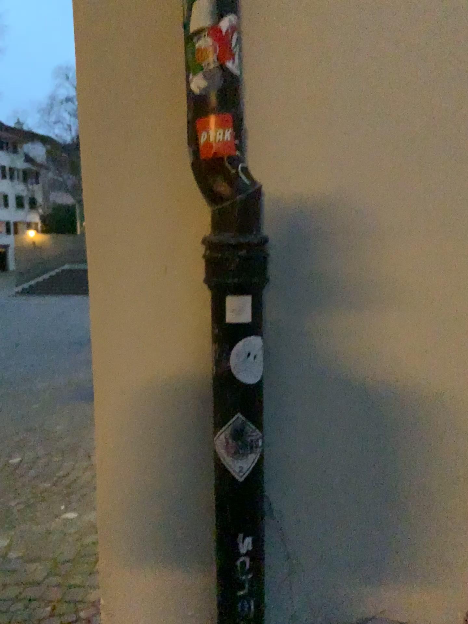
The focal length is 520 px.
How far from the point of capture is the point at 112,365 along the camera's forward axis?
43.6 inches

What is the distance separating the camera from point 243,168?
3.20 feet

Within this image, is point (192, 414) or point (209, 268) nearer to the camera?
point (209, 268)

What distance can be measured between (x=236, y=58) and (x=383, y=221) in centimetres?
41

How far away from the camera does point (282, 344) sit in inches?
42.4

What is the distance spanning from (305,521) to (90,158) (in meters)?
0.89

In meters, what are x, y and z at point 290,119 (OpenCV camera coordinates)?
(0.11, -0.36, 1.00)

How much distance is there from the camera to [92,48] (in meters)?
1.03

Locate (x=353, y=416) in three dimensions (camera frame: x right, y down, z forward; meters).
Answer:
(0.25, 0.23, 1.07)

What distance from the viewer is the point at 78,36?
1.02 metres

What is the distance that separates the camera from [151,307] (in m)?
1.08

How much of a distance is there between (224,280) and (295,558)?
65cm

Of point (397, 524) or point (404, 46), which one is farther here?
point (397, 524)

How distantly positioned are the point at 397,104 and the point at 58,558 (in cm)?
258

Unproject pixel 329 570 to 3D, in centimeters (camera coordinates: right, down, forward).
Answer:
(21, 58, 113)

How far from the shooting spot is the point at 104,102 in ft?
3.39

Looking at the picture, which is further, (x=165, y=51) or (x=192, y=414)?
(x=192, y=414)

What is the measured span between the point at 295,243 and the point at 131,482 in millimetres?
624

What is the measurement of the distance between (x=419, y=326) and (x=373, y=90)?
1.51 feet

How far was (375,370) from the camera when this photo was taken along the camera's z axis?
1052 millimetres

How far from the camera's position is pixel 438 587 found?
1.09m
